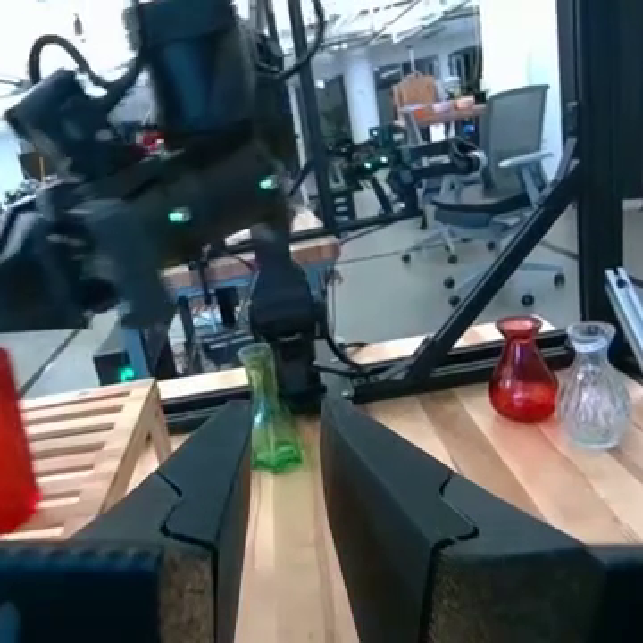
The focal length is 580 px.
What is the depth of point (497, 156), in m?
3.273
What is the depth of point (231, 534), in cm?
6.5
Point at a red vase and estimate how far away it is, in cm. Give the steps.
Position in the image: (524, 383)
Edges: (524, 317), (524, 420)
Apparent size = 420 - 317 = 103 px
Real size ~ 10.7 cm
Depth = focal length * real size / apparent size = 580 * 10.7 / 103 = 60.3 cm
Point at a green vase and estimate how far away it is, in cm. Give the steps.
Position in the image: (277, 452)
Edges: (262, 343), (279, 472)
Apparent size = sqrt((279 - 262)**2 + (472 - 343)**2) = 130 px
Real size ~ 13.7 cm
Depth = focal length * real size / apparent size = 580 * 13.7 / 130 = 61.1 cm
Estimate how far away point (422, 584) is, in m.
0.062
